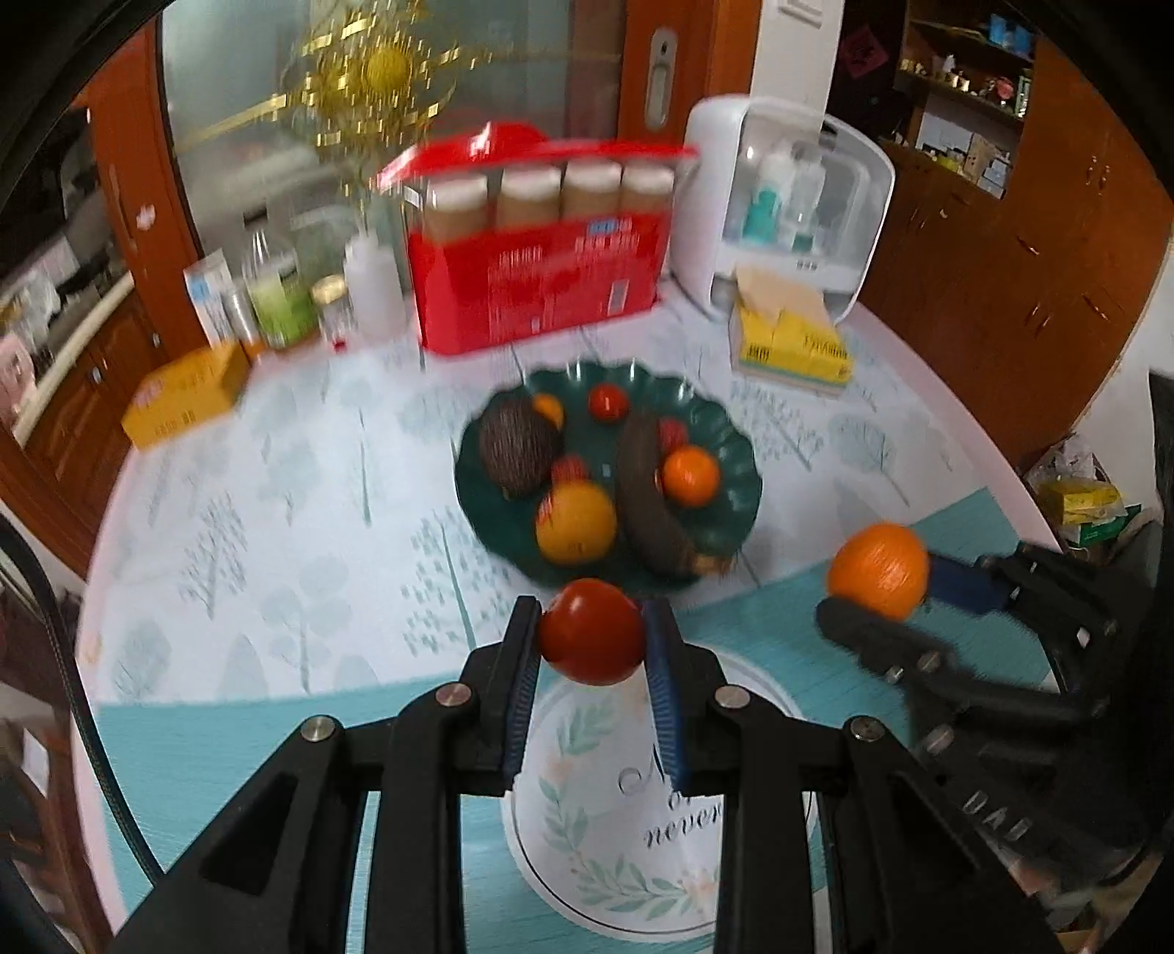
> In metres, what is the displacement from the camera's optical center to the dark banana? Use the axes x right, y down, z forward.
(0.046, 0.001, 0.313)
> xyz of the avocado relative to the camera, in metres, axes x right, y down, z forward.
(-0.047, -0.035, 0.317)
